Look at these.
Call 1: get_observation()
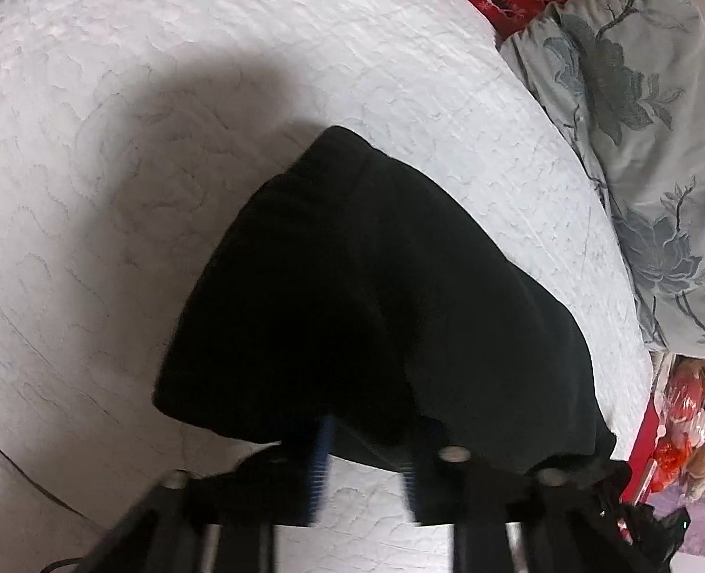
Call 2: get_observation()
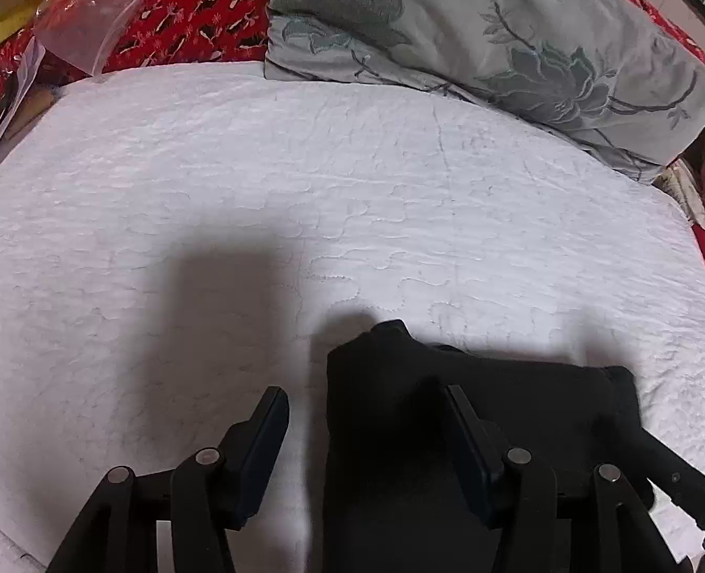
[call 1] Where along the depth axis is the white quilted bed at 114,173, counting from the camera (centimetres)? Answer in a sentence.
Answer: The distance from the camera to the white quilted bed at 114,173 is 10.3 cm.
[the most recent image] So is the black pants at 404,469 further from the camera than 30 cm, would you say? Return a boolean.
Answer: false
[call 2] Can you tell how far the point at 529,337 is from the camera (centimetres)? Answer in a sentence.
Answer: The range from the camera to the point at 529,337 is 19.2 cm.
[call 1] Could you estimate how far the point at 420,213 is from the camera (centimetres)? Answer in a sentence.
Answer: The distance from the camera to the point at 420,213 comes out to 15.9 cm.
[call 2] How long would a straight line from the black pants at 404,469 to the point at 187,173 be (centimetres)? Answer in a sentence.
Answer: Measured point to point, the black pants at 404,469 and the point at 187,173 are 24.7 cm apart.
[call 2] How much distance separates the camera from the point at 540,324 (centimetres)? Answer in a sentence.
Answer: The range from the camera to the point at 540,324 is 19.8 cm.
